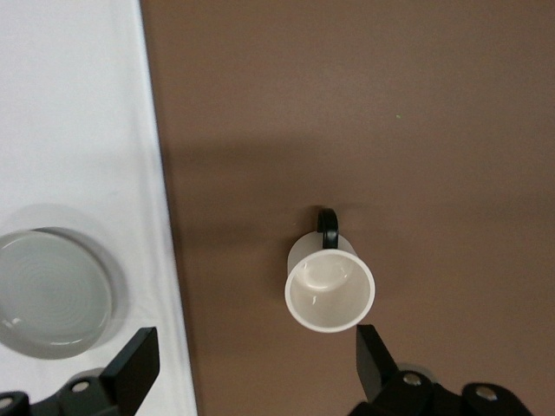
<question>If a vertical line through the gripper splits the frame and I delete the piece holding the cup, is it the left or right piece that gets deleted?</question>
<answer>right</answer>
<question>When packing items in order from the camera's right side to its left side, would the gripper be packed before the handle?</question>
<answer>no</answer>
